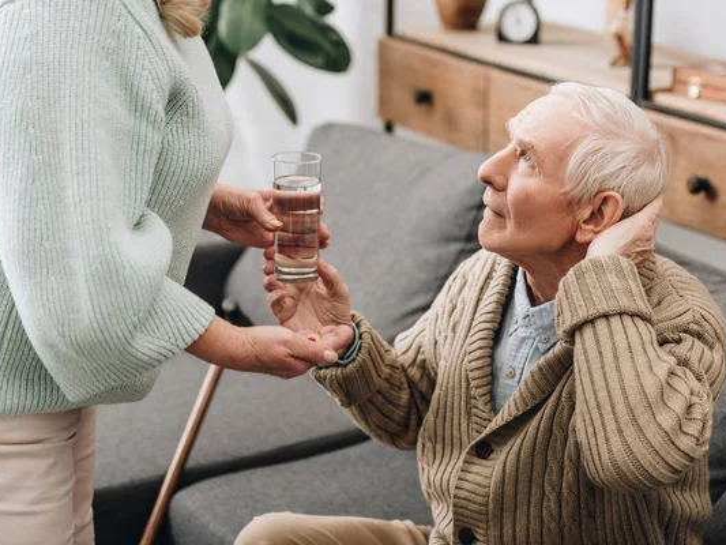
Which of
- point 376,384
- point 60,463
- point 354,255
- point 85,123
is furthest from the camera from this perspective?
point 354,255

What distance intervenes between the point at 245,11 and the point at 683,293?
1.80 m

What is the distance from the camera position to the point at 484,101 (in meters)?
2.95

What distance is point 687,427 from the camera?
1354 mm

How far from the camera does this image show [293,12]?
3200mm

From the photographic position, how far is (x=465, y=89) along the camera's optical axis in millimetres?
3030

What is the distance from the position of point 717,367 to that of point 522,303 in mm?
292

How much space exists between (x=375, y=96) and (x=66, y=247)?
2.57 metres

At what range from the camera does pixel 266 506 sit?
2.07 meters

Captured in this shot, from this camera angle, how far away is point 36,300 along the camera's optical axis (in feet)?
4.03

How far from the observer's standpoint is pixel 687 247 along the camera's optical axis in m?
2.79

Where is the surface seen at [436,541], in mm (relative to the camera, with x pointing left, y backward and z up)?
(-106, -1682, -387)

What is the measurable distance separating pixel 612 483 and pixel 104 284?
2.06ft

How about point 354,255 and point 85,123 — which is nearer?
point 85,123

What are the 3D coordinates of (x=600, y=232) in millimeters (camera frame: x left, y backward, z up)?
(-311, -1531, 53)

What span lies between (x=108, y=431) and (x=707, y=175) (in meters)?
1.29

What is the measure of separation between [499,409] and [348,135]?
4.65ft

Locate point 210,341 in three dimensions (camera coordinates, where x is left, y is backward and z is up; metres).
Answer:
(0.18, -1.37, -0.08)

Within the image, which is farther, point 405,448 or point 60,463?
point 405,448

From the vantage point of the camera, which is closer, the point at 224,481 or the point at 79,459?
the point at 79,459

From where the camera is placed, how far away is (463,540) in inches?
63.0

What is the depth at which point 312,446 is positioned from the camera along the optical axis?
235 centimetres

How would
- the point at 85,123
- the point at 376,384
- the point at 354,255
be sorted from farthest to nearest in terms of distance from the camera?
the point at 354,255, the point at 376,384, the point at 85,123
